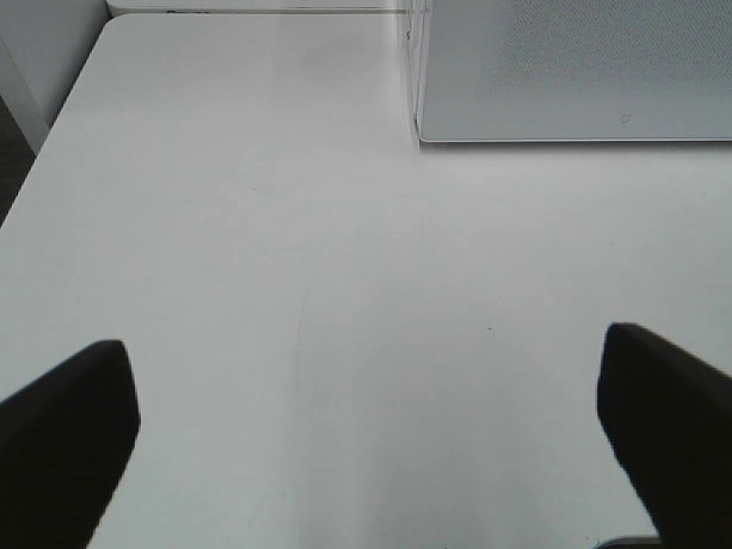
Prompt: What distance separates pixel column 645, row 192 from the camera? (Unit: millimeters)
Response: 504 mm.

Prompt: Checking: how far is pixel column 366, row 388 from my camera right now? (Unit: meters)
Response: About 0.397 m from the camera.

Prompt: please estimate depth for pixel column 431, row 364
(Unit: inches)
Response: Close to 16.1 in.

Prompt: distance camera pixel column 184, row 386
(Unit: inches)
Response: About 15.7 in from the camera.

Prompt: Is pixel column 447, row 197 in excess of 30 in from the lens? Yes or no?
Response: no

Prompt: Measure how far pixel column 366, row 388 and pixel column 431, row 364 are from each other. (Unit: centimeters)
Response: About 4.9 cm, straight-line.

